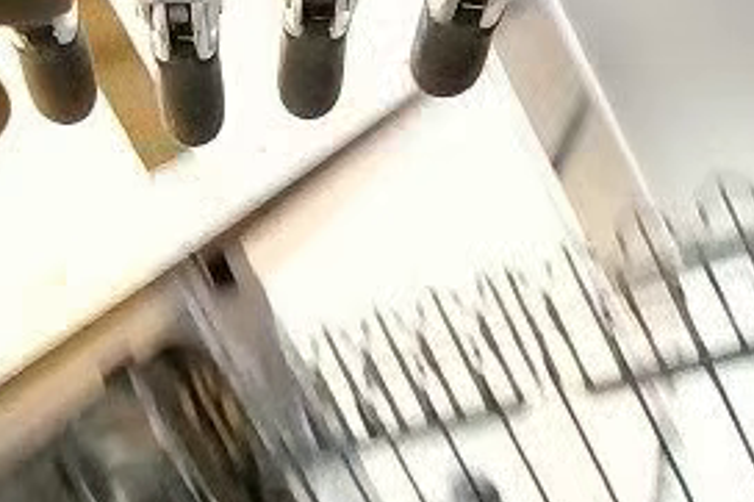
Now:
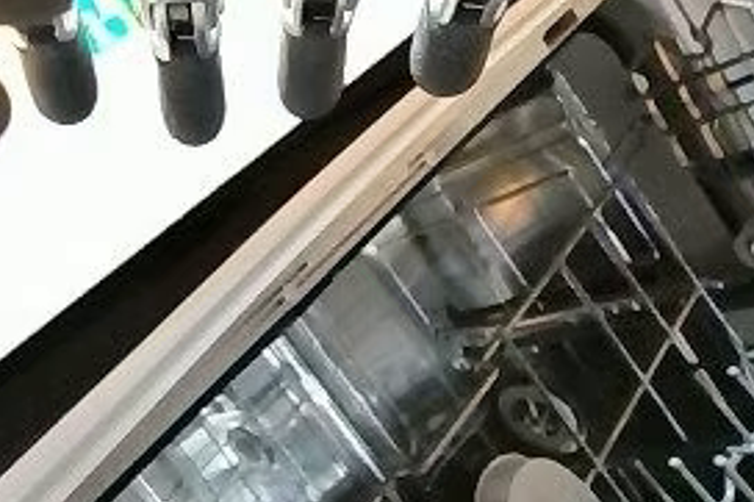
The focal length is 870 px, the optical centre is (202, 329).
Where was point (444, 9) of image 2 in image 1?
on the gripper
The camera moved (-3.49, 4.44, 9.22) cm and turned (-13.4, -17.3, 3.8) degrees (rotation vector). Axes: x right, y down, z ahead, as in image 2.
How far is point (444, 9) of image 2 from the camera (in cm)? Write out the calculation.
Same point in image 1: it moves with the camera, so can't triangulate
Depth ≈ 15.4 cm
